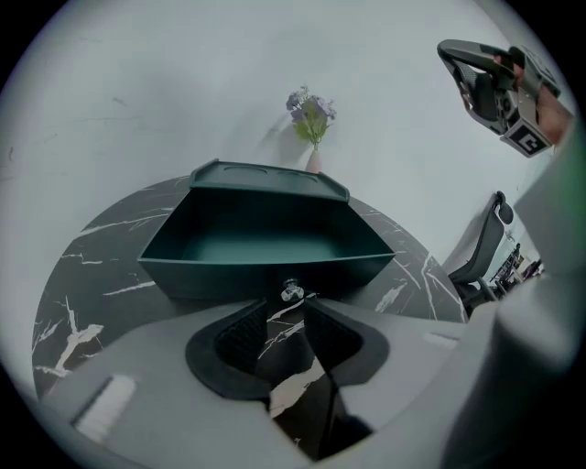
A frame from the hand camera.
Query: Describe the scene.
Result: A gripper's black fingers reach over a dark, marble-patterned table toward an open container. Flowers stand behind it near a plain pale wall. At the right, a hand holds another device with a black-and-white marker, and an office chair stands in the background.
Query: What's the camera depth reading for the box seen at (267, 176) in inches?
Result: ~9.6 inches.
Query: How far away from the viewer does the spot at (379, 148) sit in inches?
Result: ~17.3 inches.
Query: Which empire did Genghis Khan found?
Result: The Mongol Empire
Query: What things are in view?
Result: Box, table, flowers, vase, office chair, grippers, a hand
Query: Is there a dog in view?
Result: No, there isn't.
